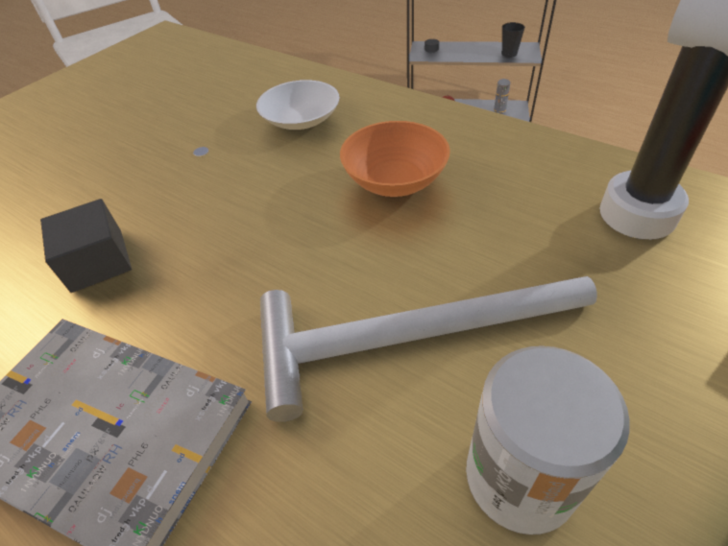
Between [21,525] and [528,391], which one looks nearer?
[528,391]

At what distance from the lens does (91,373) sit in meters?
0.395

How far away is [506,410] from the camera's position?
0.256 m

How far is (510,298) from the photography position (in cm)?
40.8

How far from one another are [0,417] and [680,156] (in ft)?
1.907

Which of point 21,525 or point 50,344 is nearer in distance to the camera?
point 21,525

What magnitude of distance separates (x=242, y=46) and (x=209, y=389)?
0.650m

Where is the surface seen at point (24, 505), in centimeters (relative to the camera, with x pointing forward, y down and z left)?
(33.1, 15.3, 22.3)

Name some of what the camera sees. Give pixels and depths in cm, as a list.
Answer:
- can (544, 438): 24.5 cm
- block (84, 246): 45.5 cm
- hammer (391, 331): 39.9 cm
- bowl (395, 156): 58.0 cm

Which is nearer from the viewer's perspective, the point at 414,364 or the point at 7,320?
the point at 414,364

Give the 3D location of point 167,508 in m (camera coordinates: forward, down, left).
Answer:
(0.323, 0.152, 0.127)

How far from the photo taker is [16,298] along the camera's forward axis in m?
0.481

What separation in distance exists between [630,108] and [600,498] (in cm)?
221.8

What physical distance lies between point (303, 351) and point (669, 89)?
0.360 metres

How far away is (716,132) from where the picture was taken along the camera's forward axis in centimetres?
196.1

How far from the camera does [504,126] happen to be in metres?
0.619

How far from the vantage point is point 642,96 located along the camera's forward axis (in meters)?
2.173

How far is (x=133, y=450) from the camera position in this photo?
350 mm
